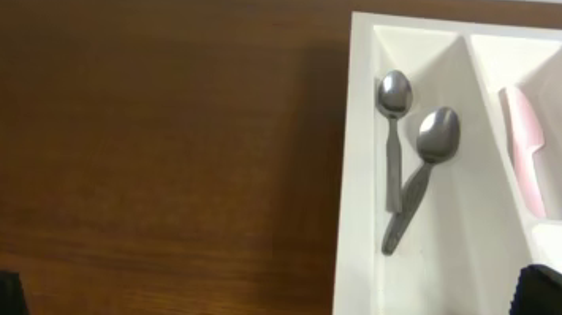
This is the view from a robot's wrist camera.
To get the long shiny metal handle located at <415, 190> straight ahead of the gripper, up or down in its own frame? down
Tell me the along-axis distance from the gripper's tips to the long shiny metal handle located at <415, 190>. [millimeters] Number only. 212
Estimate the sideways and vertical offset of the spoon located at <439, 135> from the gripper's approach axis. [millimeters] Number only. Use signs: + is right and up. (116, -100)
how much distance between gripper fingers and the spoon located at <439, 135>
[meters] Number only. 0.29
